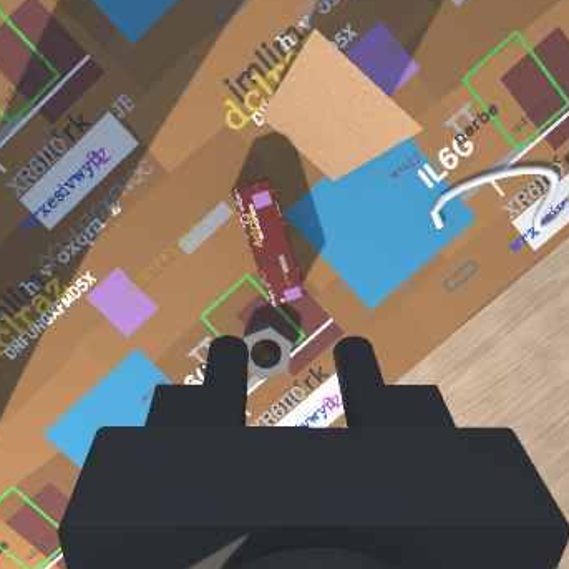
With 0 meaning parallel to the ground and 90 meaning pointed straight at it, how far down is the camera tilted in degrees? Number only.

78

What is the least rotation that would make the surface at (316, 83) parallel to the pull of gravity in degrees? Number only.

15

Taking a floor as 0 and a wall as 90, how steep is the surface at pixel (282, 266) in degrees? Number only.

0

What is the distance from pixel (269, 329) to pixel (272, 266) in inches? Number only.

2

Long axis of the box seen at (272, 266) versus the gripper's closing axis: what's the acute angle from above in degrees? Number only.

71

